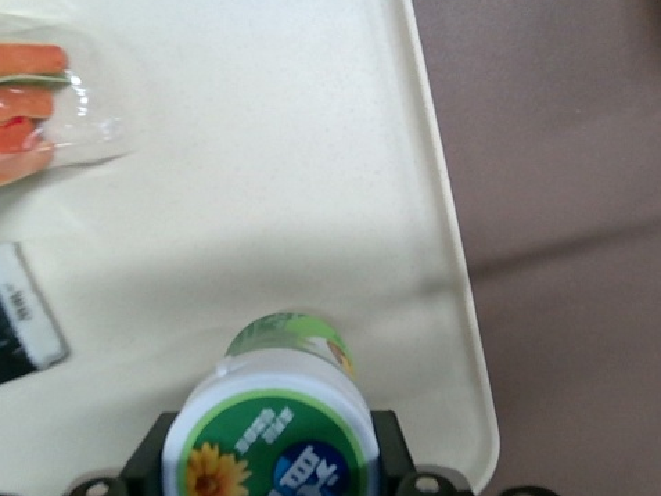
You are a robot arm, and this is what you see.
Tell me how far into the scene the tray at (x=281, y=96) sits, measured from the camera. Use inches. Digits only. 8.5
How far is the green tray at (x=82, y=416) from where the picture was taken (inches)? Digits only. can't see any green tray
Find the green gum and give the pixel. (x=275, y=467)
